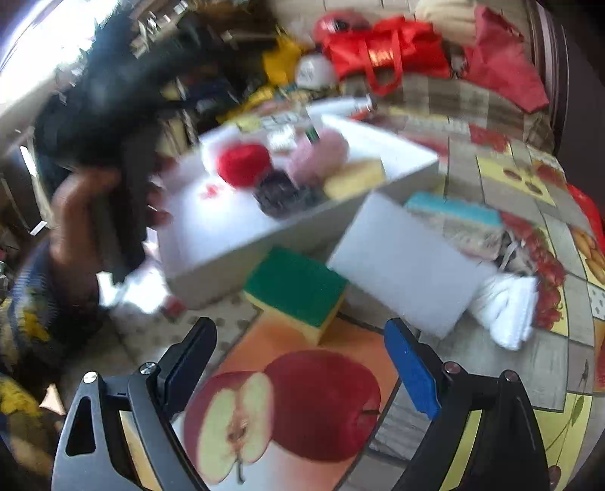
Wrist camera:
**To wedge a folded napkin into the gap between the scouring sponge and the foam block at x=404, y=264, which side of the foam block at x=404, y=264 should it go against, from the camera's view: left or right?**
Left.

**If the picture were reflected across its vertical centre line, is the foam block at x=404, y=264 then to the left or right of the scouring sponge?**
Left.

